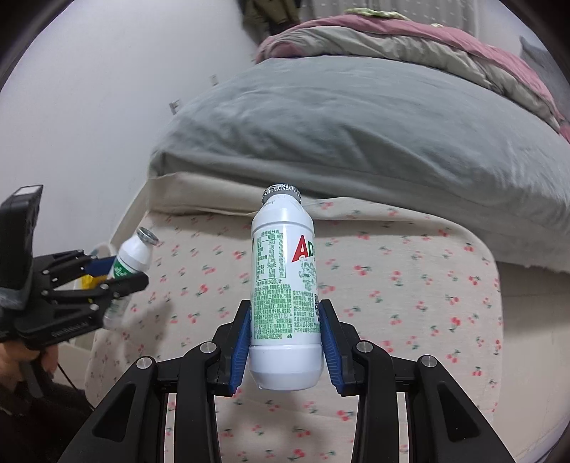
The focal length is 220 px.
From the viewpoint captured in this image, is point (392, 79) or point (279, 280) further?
point (392, 79)

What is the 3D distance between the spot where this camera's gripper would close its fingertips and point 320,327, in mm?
35

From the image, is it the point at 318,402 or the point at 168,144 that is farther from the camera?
the point at 168,144

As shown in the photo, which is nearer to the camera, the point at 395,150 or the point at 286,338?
the point at 286,338

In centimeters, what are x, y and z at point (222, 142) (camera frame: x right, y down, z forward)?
(-8.2, -13.6, 24.6)

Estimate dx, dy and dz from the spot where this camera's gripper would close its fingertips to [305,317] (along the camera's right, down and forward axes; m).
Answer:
(0.007, -0.007, -0.036)

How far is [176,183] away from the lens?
0.877 feet

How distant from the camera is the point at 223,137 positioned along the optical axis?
0.795 feet

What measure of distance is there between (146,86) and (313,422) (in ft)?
4.262

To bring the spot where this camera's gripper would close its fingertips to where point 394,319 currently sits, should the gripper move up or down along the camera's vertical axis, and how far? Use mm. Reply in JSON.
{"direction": "down", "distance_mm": 33}

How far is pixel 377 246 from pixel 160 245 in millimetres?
311

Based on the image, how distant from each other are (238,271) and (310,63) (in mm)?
642

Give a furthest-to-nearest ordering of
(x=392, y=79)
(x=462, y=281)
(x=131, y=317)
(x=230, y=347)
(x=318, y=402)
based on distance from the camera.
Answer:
(x=392, y=79) → (x=131, y=317) → (x=462, y=281) → (x=318, y=402) → (x=230, y=347)

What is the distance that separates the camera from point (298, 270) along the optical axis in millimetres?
100

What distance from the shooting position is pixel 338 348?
0.243 feet

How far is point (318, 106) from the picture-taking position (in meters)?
0.246

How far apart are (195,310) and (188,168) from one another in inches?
7.20

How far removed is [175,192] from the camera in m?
0.278

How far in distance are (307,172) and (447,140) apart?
194 mm

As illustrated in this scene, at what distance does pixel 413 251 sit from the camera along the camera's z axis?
0.745ft

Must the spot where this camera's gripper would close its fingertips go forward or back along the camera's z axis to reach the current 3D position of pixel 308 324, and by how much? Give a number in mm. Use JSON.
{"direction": "back", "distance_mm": 36}

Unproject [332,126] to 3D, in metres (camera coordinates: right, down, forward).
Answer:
(0.052, -0.140, 0.217)

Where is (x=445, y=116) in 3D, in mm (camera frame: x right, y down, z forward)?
(252, -213, 229)

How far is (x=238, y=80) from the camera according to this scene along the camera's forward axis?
1.113ft

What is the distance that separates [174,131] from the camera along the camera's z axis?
253mm

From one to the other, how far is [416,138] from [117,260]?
35.5 cm

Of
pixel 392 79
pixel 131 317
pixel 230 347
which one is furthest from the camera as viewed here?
pixel 392 79
